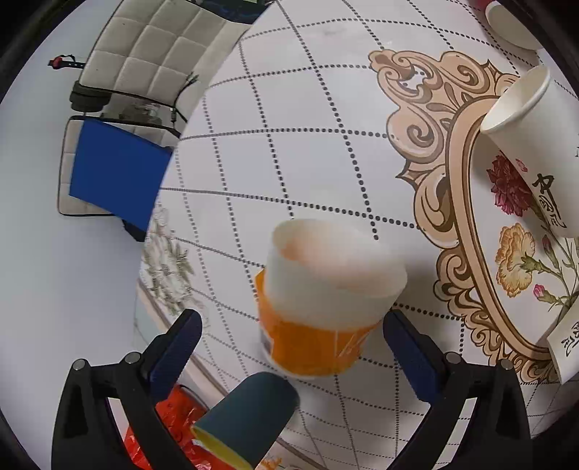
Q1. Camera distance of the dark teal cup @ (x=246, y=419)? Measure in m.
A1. 0.145 m

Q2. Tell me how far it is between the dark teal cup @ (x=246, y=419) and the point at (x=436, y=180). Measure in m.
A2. 0.235 m

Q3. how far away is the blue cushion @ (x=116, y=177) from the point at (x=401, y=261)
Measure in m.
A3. 0.788 m

